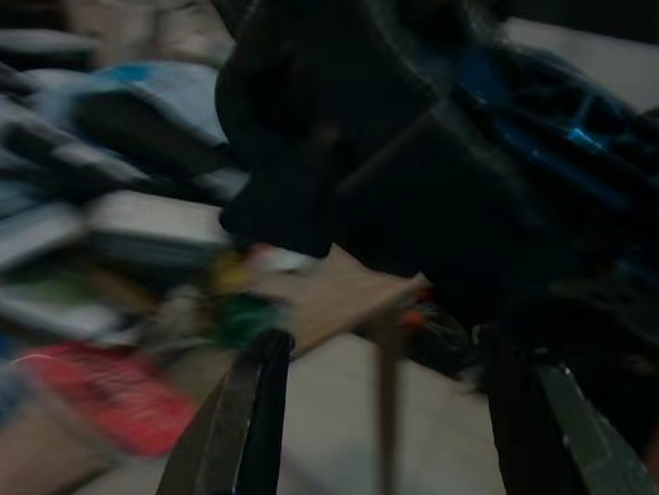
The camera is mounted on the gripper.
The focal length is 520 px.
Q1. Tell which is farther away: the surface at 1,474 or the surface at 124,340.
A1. The surface at 124,340

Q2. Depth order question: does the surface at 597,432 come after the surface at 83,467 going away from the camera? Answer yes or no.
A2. No

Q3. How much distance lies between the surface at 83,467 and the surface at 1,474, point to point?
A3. 3.2 centimeters

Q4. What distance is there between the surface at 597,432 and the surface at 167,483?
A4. 6.0 centimeters

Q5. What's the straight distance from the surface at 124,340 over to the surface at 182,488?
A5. 21.1 centimeters

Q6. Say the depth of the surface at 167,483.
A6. 6.9 centimeters

